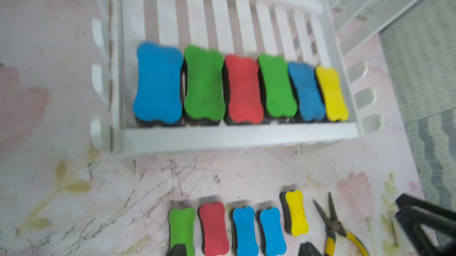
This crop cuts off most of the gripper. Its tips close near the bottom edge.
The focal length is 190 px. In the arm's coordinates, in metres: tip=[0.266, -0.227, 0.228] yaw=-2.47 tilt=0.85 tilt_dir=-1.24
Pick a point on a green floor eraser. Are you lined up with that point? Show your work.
Green floor eraser: pixel (182, 230)
Going straight down, the gripper lands at: (193, 228)
Gap right in the picture ~ -0.015 m
Gap up in the picture ~ -0.001 m
Picture right, in the arm's axes = (cos(yaw), sin(yaw)) = (cos(-2.47), sin(-2.47)) = (-0.783, -0.622)
Picture up, in the arm's axes = (-sin(yaw), cos(yaw)) = (0.622, -0.783)
Move = gap right * picture right + gap up * picture up = -0.015 * (-0.783, -0.622) + (-0.001) * (0.622, -0.783) = (0.011, 0.010) m
Goal = tip + move = (0.266, -0.227) + (0.011, 0.010) = (0.277, -0.217) m
Length of the move = sqrt(0.011**2 + 0.010**2) = 0.015 m
Lined up (within 0.02 m)? 0.015 < 0.02, so yes
